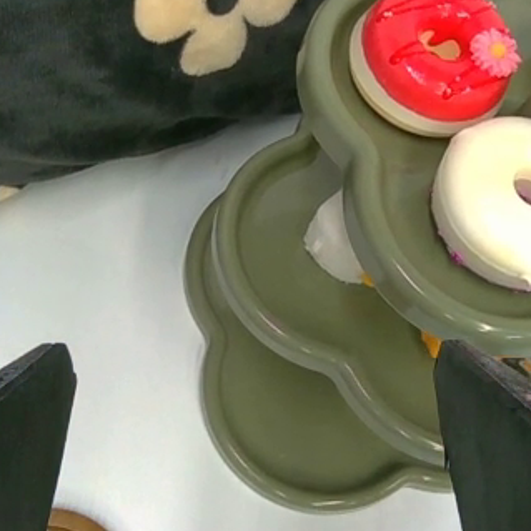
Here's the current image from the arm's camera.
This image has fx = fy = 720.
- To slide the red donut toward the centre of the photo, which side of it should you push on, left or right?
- right
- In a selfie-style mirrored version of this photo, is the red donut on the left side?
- yes
